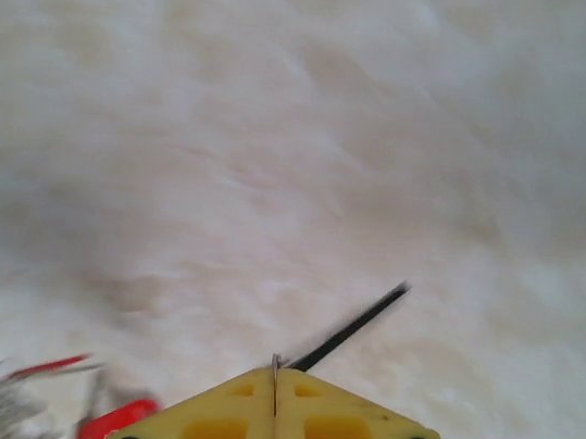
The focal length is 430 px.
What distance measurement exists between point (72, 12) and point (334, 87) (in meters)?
0.248

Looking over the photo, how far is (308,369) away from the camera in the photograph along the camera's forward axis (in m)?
0.242

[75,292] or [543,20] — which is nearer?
[543,20]

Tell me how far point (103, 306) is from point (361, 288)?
0.579 ft

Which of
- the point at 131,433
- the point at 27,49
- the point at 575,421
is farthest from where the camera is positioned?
the point at 27,49

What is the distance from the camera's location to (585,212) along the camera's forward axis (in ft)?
0.730

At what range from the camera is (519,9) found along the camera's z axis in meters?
0.254

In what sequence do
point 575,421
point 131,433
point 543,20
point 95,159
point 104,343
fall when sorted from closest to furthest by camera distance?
point 131,433 < point 575,421 < point 543,20 < point 104,343 < point 95,159

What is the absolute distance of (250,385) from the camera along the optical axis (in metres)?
0.081

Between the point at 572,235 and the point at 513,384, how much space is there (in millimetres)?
81

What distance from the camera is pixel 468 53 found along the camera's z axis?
0.843ft

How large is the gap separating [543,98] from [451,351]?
14.7cm

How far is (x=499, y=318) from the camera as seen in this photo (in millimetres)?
222

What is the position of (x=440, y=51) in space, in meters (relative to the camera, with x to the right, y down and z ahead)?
(0.089, -0.101, 0.262)

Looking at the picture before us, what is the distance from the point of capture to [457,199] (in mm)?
241

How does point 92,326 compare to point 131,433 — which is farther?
point 92,326

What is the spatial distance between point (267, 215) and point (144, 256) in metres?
0.092

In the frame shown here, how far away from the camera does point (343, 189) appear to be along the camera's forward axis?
0.852 feet

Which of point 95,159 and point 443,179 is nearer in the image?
point 443,179

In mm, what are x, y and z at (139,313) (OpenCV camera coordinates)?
(-102, 63, 279)

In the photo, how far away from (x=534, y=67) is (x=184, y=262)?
0.238 meters

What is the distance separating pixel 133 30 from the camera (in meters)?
0.335

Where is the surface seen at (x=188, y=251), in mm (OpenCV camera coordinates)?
(-69, 21, 279)
